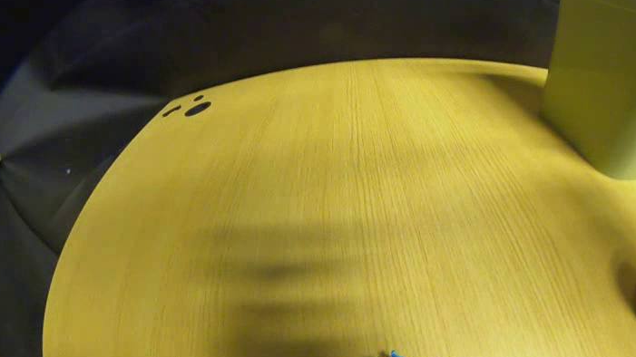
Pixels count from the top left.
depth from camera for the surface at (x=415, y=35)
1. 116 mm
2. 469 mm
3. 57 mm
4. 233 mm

2

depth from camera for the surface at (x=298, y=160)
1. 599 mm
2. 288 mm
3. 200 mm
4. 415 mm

2

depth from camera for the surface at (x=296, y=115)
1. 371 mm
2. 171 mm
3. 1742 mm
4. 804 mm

1

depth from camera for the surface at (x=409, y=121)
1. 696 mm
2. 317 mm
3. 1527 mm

2

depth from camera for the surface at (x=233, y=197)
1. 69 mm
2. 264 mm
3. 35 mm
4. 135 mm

2

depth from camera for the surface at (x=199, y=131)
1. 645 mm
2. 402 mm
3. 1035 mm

2

